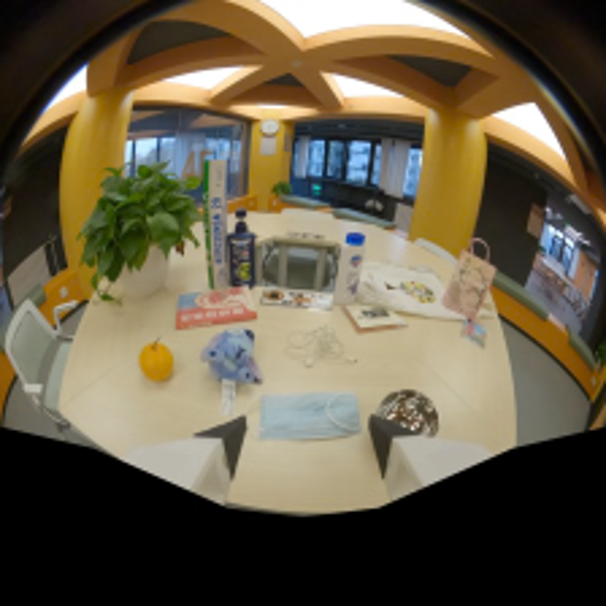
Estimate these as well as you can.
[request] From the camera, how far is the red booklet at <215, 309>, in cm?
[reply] 58.1 centimetres
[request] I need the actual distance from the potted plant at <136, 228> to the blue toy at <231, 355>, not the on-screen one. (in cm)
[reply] 38.9 centimetres
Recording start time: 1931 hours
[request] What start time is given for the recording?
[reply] The recording start time is given as 1931 hours.
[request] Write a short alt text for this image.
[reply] Fisheye view of everyday objects spread on a light wooden table in a room with yellow columns.
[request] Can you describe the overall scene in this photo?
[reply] A wide fisheye view shows a pale wooden table covered with assorted items, including a leafy potted plant, bottles, an orange fruit, a blue plush toy and a light blue face mask. The room around it has yellow columns, curved orange beams overhead and windows in the background. Parts of a gripper show at the bottom of the view.
